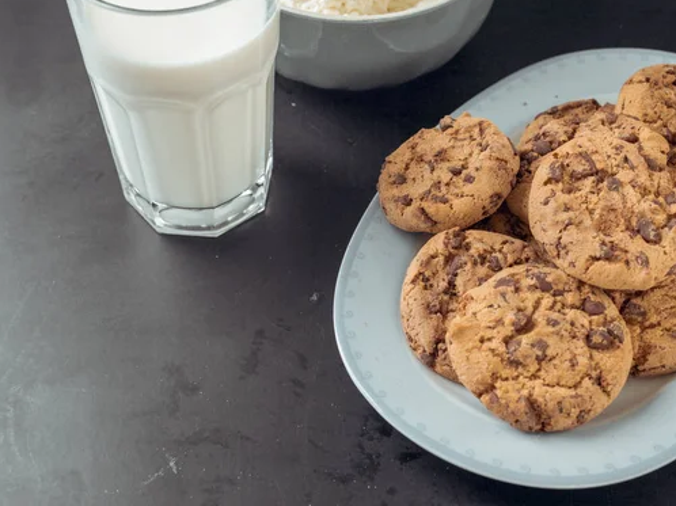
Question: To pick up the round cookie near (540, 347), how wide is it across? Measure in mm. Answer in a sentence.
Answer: The true width of the round cookie near (540, 347) is 64 millimetres.

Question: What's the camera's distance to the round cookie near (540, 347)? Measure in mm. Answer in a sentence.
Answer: Looking through the camera, the round cookie near (540, 347) is about 525 millimetres away.

